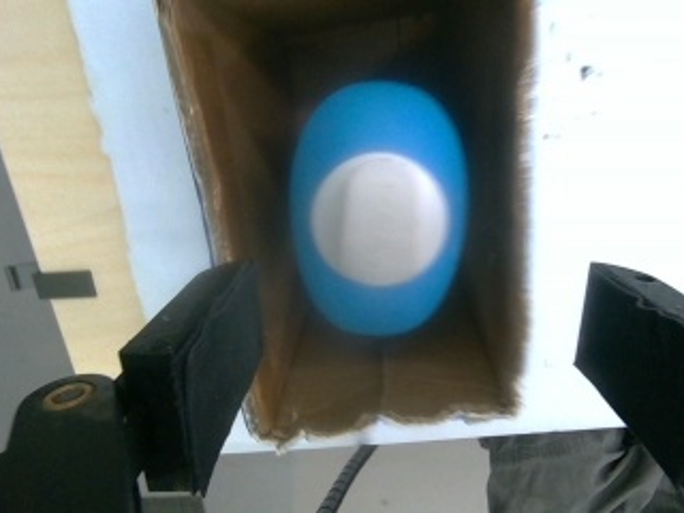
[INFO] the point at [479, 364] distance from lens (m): 0.18
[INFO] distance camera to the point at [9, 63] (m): 0.31
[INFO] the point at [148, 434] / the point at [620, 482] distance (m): 0.53
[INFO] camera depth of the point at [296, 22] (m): 0.23
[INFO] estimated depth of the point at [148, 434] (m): 0.07
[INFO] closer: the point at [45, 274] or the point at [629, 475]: point at [45, 274]
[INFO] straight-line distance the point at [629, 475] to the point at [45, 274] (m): 0.57
